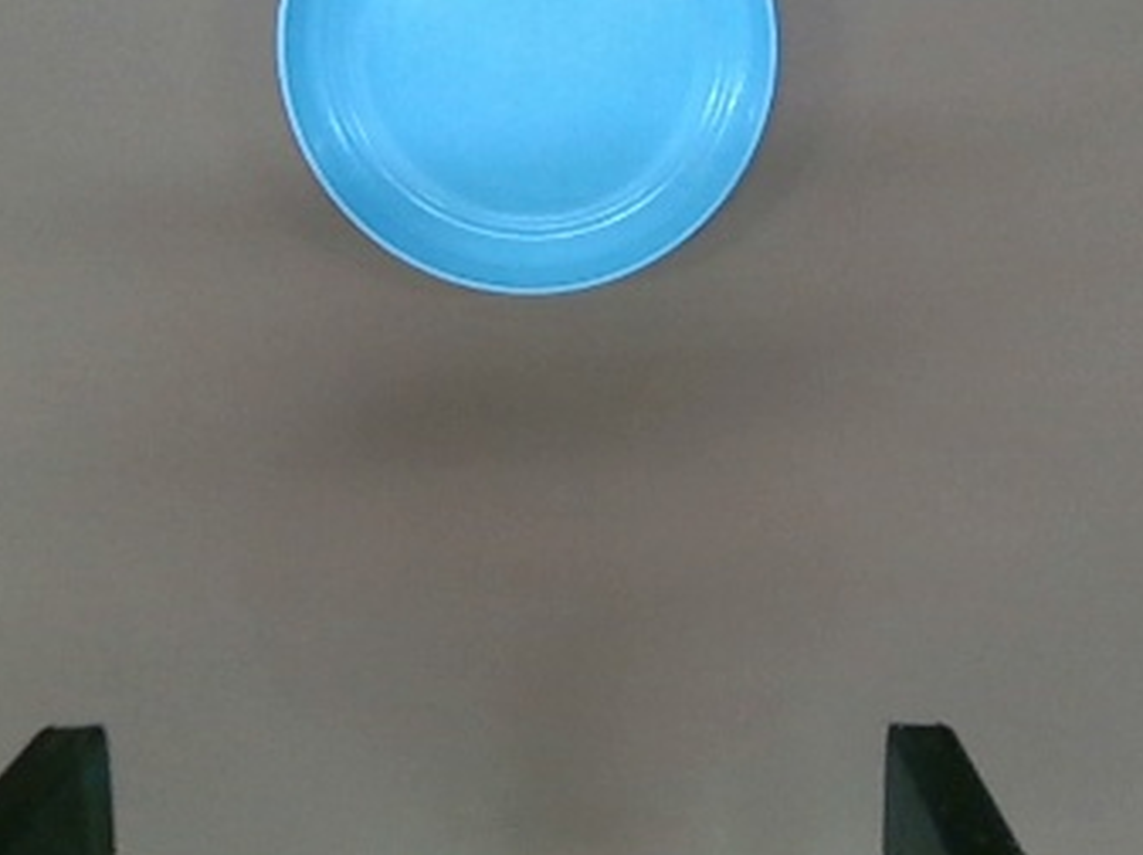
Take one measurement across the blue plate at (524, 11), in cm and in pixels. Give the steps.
Real span: about 19.7 cm
Edge pixels: (279, 44), (775, 44)
Span in the image = 775 - 279 = 496 px
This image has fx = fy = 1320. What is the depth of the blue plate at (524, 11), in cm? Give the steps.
Depth = focal length * real span / span in the image = 1320 * 19.7 / 496 = 52.4 cm
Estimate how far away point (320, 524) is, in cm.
60.5
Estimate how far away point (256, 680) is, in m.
0.627
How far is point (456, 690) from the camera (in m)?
0.631
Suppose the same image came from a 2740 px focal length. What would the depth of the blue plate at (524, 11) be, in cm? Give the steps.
Depth = focal length * real span / span in the image = 2740 * 19.7 / 496 = 108.8 cm
